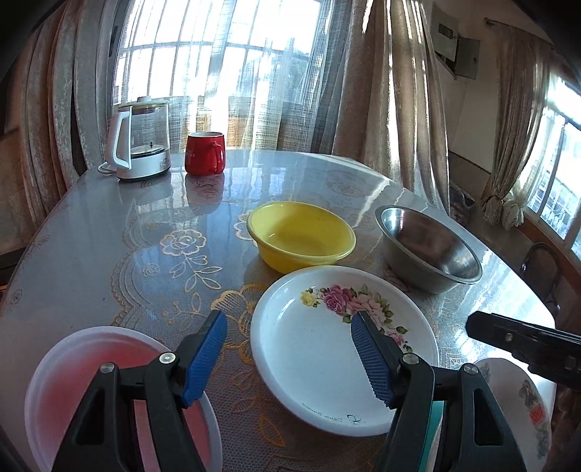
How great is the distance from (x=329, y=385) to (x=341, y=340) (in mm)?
43

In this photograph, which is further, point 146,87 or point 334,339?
point 146,87

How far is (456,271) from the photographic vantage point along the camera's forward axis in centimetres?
25.0

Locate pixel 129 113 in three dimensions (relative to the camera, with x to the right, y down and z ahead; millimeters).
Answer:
(-294, -260, 273)

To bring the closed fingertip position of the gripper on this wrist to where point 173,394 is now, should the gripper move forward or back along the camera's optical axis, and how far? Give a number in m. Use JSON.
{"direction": "back", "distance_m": 0.074}

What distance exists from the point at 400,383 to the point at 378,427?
0.211ft

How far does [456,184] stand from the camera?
173.0 cm

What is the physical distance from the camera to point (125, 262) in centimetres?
19.8

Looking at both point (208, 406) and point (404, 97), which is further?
point (404, 97)

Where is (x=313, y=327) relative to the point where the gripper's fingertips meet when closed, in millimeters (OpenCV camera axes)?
(21, 27, 49)

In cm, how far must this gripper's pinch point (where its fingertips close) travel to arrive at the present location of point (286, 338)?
4.9

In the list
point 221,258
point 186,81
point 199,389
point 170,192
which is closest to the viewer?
point 199,389

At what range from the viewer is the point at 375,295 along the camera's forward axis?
0.668 ft

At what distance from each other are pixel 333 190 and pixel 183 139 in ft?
2.32

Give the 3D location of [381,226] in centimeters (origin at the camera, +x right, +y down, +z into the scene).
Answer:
(11.0, -3.2, 24.5)

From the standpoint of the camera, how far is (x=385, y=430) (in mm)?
92

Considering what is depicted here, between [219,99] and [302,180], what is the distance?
0.62 m

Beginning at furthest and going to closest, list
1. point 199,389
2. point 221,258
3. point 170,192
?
1. point 170,192
2. point 221,258
3. point 199,389

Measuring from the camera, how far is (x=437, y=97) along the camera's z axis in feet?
2.71

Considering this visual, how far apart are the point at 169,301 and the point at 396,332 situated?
207mm

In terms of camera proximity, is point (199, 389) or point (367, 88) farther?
point (367, 88)

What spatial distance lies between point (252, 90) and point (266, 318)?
955 mm

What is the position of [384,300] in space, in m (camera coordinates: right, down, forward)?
(0.094, 0.045, 0.199)

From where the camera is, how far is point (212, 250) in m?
0.24

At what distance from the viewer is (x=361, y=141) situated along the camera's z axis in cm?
94.1

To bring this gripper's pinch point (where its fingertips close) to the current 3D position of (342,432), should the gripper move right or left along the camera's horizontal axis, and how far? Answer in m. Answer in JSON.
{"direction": "right", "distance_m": 0.030}

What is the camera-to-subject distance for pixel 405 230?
29.4 cm
